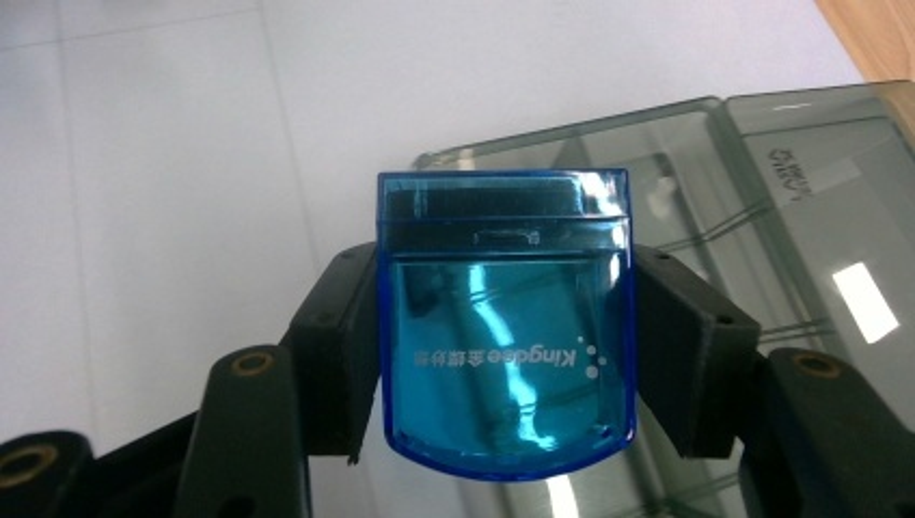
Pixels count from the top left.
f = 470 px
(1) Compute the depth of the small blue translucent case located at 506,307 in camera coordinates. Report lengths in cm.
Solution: 7.9 centimetres.
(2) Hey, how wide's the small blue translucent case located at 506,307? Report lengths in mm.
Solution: 43 millimetres.
